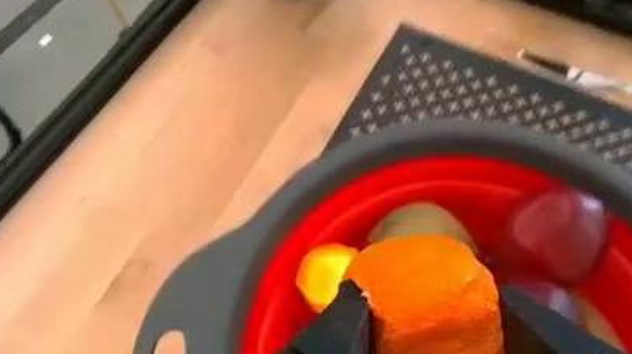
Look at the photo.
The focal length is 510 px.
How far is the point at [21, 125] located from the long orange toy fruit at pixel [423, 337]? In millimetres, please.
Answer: 1757 mm
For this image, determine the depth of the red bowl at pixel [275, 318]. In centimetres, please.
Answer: 19 cm
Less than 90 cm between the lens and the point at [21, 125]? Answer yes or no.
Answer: no
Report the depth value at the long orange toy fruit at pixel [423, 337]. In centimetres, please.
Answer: 9 cm
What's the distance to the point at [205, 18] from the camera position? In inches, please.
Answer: 23 in
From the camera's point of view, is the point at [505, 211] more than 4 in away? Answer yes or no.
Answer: yes
